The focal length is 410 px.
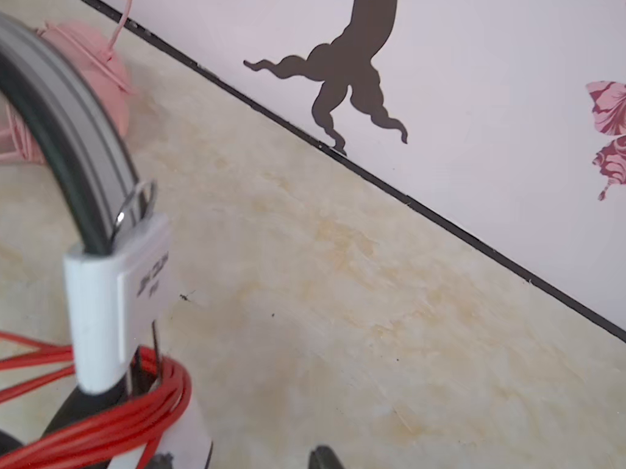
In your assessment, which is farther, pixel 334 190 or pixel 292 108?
pixel 292 108

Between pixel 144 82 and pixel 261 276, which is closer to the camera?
pixel 261 276

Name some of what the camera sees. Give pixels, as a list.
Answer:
- white ear cup [189, 446]

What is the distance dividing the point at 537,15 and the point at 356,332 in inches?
14.14

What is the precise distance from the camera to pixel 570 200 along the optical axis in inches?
22.91

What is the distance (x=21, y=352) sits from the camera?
308 mm

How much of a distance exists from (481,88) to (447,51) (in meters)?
0.058

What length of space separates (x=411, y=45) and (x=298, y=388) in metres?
0.397

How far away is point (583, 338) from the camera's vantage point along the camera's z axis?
0.587 m

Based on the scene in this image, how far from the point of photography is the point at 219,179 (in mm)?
490

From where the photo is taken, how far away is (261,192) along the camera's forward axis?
1.658ft

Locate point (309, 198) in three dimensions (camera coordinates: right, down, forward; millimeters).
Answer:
(-9, -43, 532)

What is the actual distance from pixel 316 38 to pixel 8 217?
423 millimetres

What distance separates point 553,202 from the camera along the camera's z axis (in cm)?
58.9

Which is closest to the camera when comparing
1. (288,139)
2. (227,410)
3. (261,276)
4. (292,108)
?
(227,410)

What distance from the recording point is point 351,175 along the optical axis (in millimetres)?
585

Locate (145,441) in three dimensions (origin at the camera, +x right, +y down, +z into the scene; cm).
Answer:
(-5.2, 6.1, 12.0)

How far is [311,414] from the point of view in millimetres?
387
